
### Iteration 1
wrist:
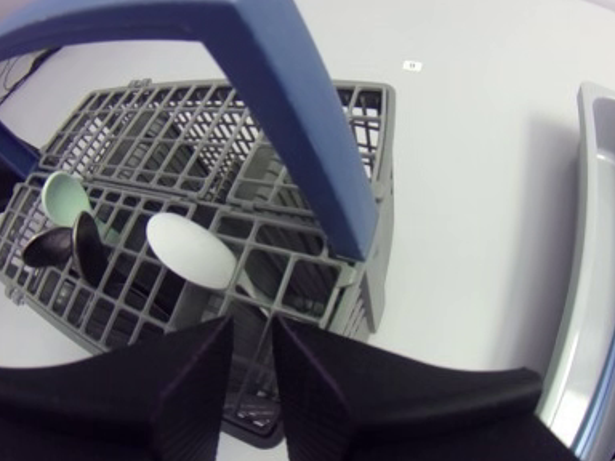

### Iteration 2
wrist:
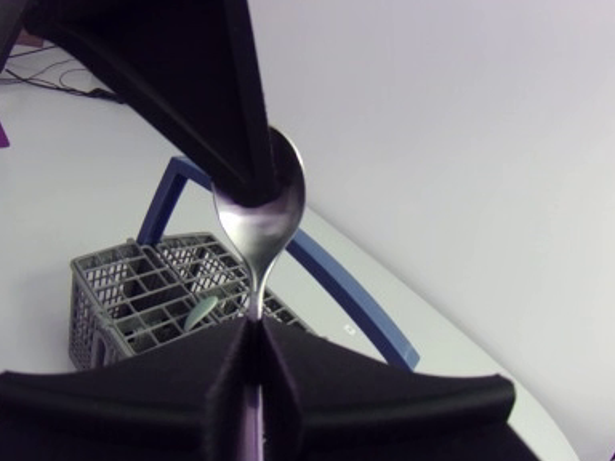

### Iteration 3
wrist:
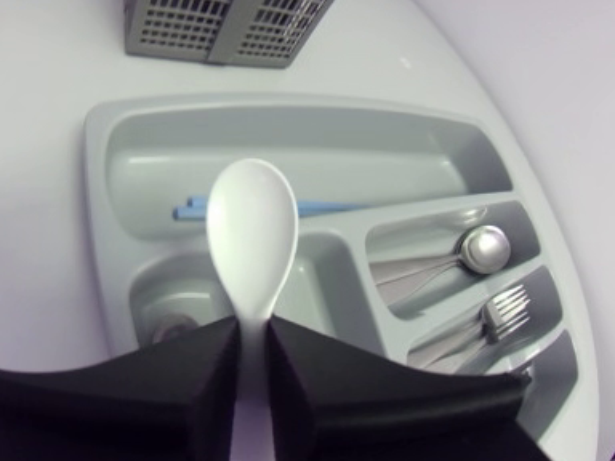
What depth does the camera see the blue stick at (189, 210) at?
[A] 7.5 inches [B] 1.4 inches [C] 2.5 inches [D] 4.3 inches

A

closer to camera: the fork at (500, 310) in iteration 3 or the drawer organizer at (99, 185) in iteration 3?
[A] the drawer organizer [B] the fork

A

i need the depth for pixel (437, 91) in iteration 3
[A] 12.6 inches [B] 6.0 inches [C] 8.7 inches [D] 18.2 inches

D

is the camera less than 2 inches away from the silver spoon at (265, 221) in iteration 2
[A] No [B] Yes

A

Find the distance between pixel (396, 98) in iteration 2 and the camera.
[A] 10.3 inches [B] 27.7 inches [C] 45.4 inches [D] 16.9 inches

B

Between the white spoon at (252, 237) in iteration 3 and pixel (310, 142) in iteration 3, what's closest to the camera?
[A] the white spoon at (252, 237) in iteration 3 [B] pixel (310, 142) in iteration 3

A

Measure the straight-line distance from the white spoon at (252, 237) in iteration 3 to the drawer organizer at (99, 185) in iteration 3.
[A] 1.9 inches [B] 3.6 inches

B

